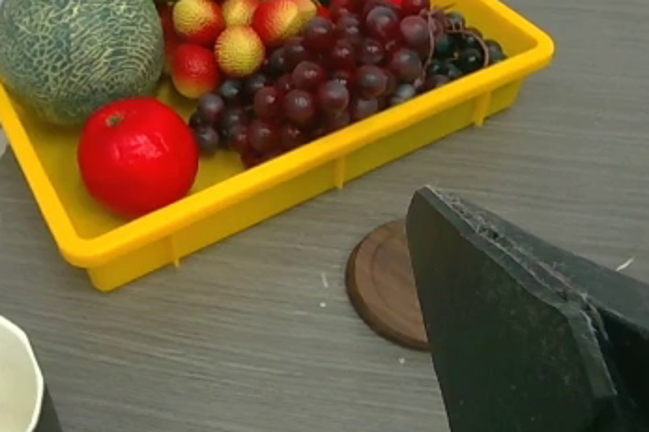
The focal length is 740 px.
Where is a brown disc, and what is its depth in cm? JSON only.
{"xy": [380, 281], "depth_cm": 43.8}
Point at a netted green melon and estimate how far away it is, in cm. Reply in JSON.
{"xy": [77, 30], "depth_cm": 46.8}
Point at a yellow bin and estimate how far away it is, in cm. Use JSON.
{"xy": [118, 249], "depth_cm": 41.3}
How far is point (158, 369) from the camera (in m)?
0.413
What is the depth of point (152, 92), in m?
0.525
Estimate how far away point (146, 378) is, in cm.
41.0
